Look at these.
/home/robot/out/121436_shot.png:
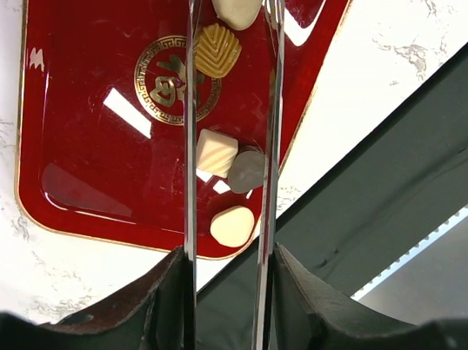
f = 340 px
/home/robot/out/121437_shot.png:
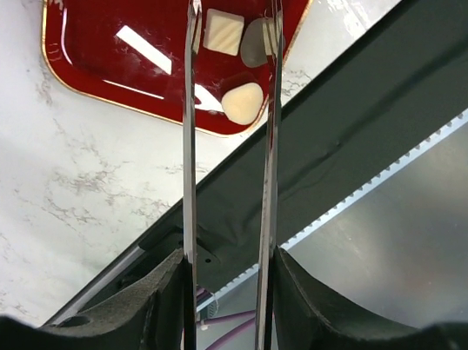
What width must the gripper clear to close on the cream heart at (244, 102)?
approx. 1.3 inches
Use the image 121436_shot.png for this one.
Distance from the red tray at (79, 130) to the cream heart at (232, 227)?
approx. 4.9 inches
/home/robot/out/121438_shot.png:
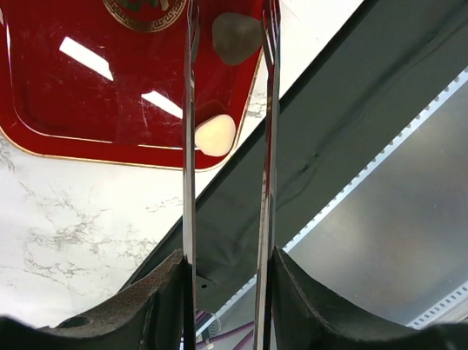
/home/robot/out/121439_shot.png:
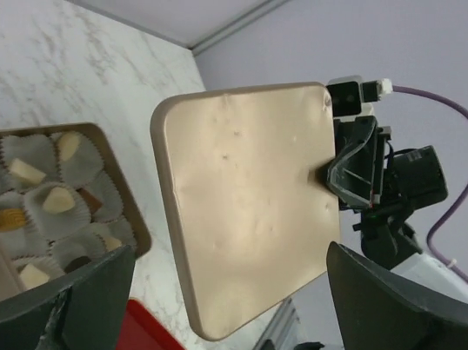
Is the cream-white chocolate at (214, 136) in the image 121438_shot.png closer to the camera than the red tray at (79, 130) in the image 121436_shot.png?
no
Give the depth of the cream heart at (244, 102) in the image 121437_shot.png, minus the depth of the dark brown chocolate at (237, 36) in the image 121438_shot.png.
1.9 inches
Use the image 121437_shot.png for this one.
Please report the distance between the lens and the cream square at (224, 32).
approx. 9.5 inches
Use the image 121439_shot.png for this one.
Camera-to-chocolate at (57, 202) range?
approx. 15.4 inches
